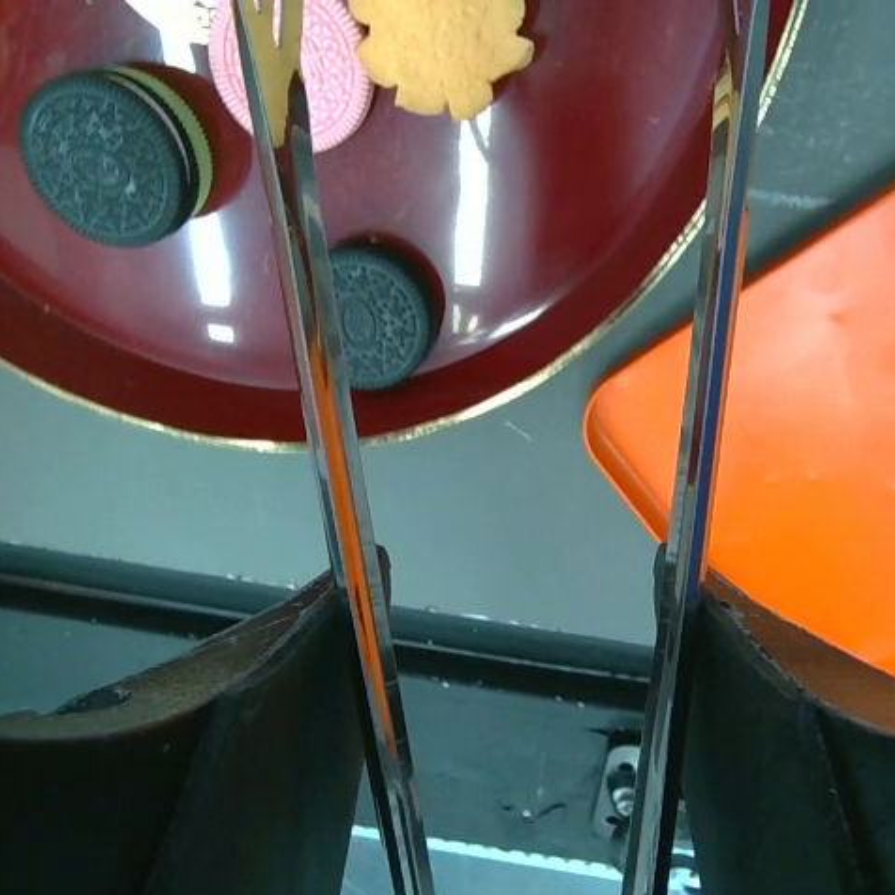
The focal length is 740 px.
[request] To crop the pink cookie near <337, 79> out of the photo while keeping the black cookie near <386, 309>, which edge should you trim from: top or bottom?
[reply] top
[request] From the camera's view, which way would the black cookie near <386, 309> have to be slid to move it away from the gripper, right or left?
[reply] left
